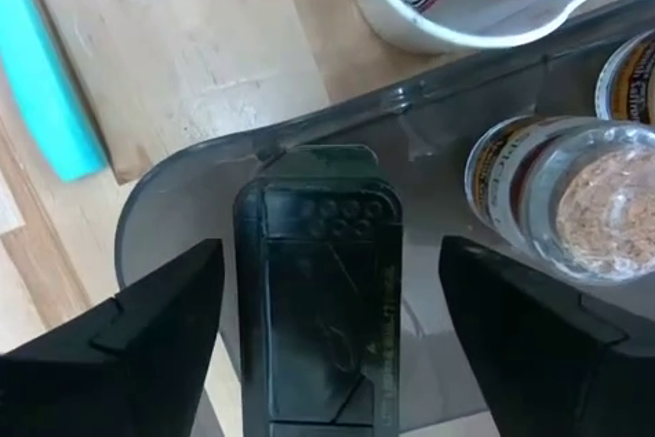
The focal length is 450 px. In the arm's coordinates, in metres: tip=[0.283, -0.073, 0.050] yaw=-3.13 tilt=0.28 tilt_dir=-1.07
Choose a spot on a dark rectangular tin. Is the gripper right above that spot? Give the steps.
Dark rectangular tin: pixel (316, 302)
Going straight down, the gripper lands at: (343, 262)
Gap right in the picture ≈ -0.004 m
Gap up in the picture ≈ -0.001 m
Picture right, in the arm's axes = (cos(yaw), sin(yaw)) = (cos(-3.13), sin(-3.13)) = (-1.000, -0.012)
Picture up, in the arm's axes = (-sin(yaw), cos(yaw)) = (0.012, -1.000)
Move = gap right * picture right + gap up * picture up = -0.004 * (-1.000, -0.012) + (-0.001) * (0.012, -1.000) = (0.004, 0.001) m
Goal = tip + move = (0.283, -0.073) + (0.004, 0.001) = (0.287, -0.072) m
Length of the move = sqrt(0.004^2 + 0.001^2) = 0.004 m
Lined up (within 0.02 m)? 0.004 < 0.02, so yes
